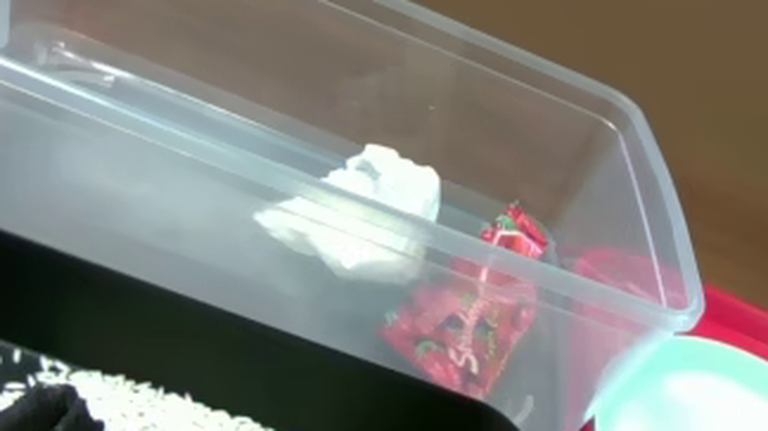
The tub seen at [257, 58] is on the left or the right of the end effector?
Going by the photo, left.
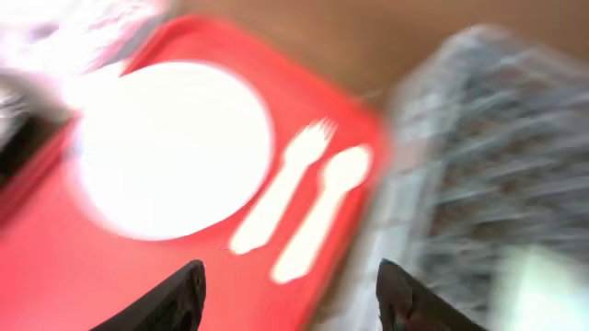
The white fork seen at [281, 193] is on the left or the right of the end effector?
Going by the photo, left.
